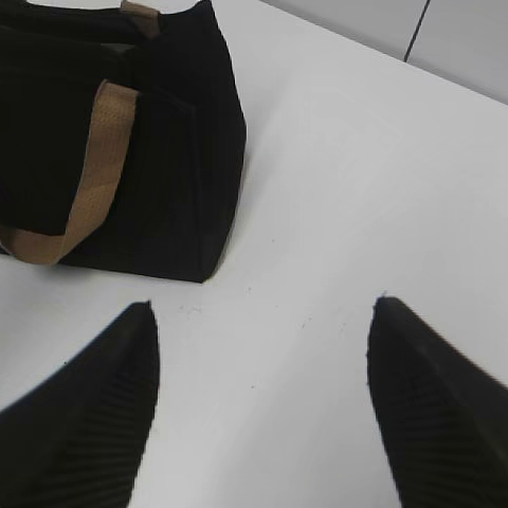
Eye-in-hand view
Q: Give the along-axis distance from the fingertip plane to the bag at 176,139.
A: 24.4 centimetres along the approach axis.
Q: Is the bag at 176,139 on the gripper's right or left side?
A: Left, that's it.
